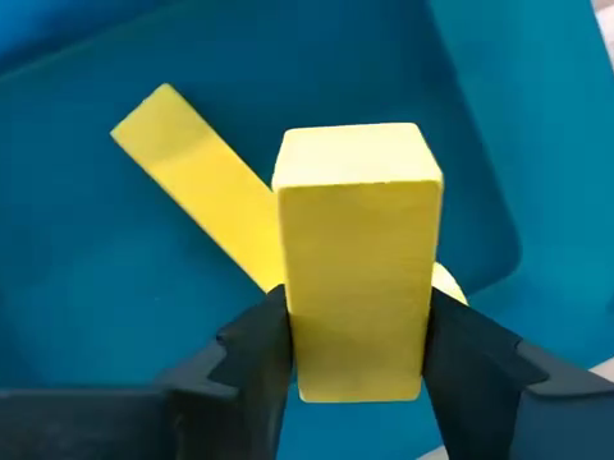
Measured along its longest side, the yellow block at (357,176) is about 2.5 inches.
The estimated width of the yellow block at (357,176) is 1.1 inches.
